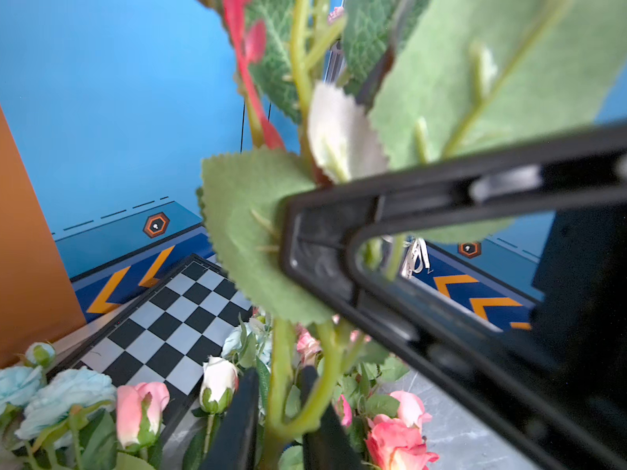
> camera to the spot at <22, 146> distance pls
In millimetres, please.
~239mm
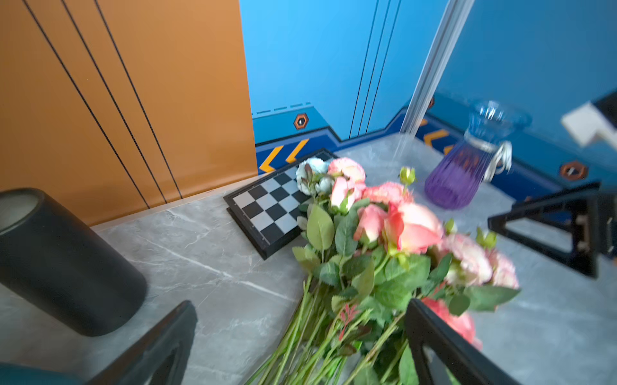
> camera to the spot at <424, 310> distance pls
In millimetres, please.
~86mm
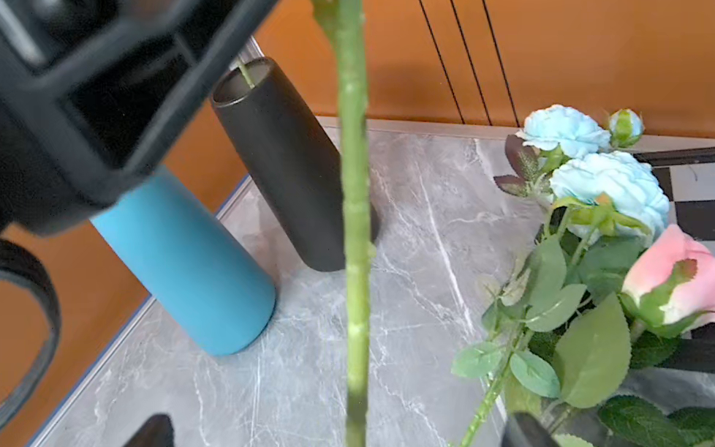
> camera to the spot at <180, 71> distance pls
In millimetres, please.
~53mm
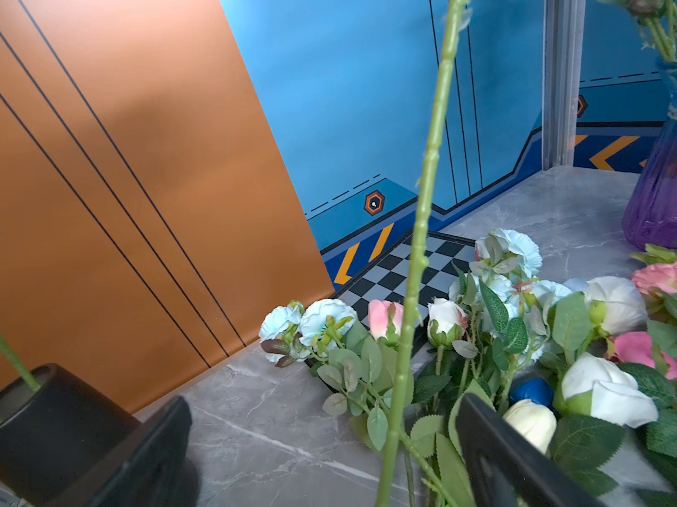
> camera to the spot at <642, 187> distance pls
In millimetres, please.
~384mm
